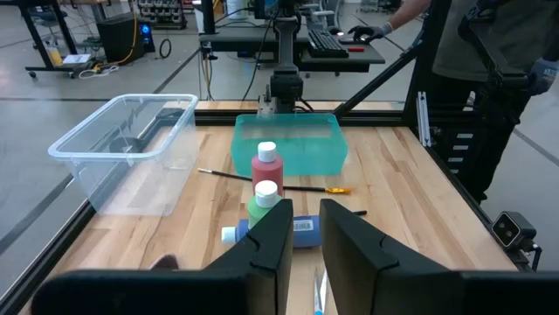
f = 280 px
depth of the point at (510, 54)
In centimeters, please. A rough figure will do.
72

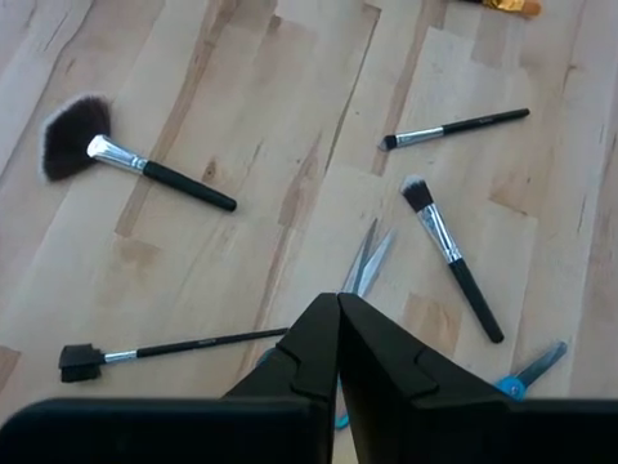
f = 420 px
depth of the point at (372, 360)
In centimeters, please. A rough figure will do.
7

